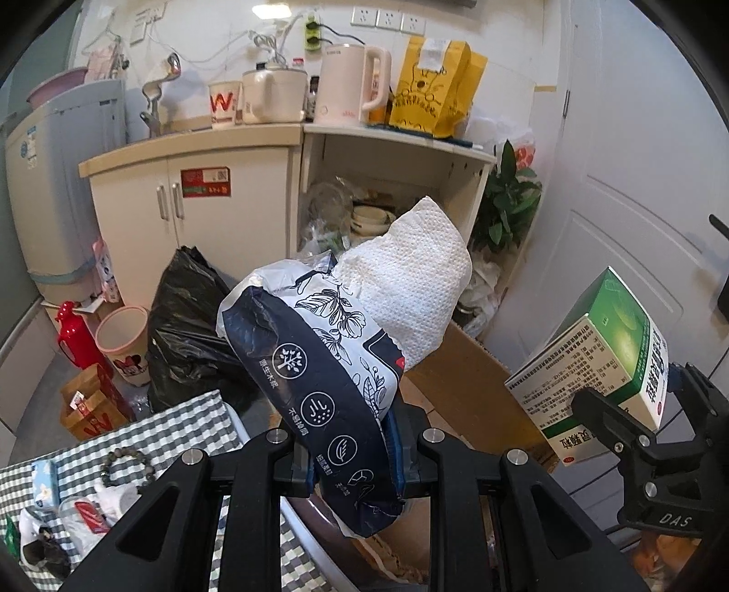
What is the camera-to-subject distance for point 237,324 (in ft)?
0.267

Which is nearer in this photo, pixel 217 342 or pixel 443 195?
pixel 217 342

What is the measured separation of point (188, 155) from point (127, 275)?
508 mm

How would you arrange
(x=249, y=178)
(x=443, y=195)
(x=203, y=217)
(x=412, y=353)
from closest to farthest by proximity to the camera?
(x=412, y=353) < (x=249, y=178) < (x=203, y=217) < (x=443, y=195)

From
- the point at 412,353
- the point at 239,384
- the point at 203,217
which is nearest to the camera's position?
the point at 412,353

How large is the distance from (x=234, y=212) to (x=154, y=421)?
54.0cm

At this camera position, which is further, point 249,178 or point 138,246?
point 138,246

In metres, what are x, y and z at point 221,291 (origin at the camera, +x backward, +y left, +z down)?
(-0.657, 0.336, -0.054)

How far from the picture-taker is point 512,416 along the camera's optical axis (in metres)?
0.287

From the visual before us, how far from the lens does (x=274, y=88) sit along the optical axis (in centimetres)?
47.8

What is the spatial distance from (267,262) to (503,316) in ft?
3.071

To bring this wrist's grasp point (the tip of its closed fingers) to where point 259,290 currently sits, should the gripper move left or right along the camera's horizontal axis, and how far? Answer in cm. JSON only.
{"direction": "left", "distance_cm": 3.0}

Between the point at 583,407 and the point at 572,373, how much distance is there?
0.019 m

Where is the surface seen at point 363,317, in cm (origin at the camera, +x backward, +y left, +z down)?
(-10.0, -0.3, 0.2)

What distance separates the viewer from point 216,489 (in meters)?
0.062

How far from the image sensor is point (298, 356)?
7.9 cm

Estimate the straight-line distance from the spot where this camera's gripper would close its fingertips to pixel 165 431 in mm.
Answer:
297

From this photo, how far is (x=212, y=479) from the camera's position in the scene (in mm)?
62

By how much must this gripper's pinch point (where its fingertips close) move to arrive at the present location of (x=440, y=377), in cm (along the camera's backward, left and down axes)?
(-25.1, -12.4, 5.8)

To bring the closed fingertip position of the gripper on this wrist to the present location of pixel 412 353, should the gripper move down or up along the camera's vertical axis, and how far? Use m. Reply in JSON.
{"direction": "up", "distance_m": 0.019}

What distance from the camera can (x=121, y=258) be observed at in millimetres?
696

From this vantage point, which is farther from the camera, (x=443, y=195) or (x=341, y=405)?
(x=443, y=195)

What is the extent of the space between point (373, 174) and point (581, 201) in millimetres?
743

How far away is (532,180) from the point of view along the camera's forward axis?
688mm

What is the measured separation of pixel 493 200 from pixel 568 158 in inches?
13.72

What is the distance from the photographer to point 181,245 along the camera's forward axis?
2.259 feet

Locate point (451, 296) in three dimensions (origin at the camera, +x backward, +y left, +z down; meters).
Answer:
(-0.107, -0.039, -0.006)
